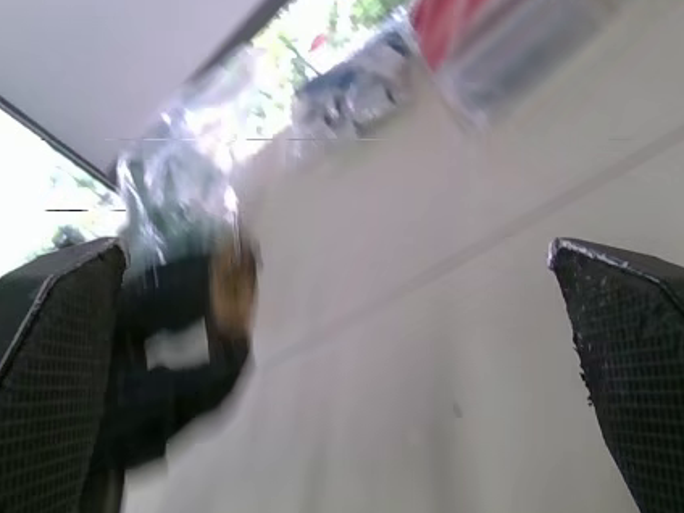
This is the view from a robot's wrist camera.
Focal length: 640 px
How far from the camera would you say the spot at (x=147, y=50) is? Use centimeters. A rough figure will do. Its depth is about 80 cm.
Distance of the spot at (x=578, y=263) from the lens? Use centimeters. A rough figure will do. Depth: 10 cm.
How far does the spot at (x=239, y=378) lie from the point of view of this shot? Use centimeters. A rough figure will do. Maybe 16 cm.
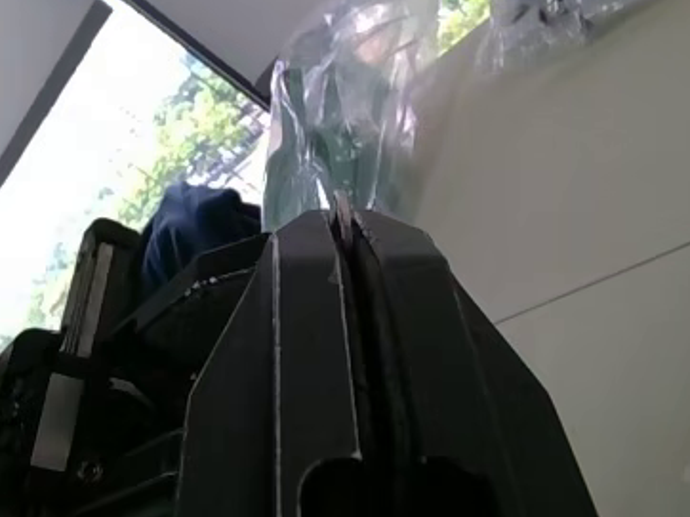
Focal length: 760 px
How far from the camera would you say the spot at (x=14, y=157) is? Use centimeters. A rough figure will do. Its depth is about 104 cm.
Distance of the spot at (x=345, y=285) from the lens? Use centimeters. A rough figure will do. Depth: 8 cm.
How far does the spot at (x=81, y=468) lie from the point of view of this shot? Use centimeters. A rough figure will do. Maybe 15 cm.
